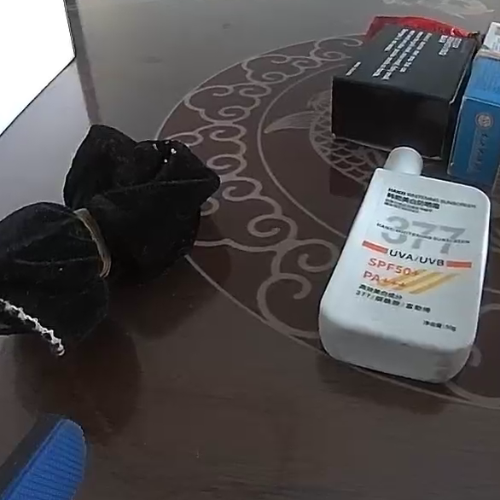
- Which of these two is further from the camera: the dark patterned table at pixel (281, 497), the white sunscreen tube?
- The white sunscreen tube
- Tell me the width of the white sunscreen tube in the real world.
- About 4.7 centimeters
- Compute the depth of the black velvet bow in camera coordinates.
- About 15.3 centimeters
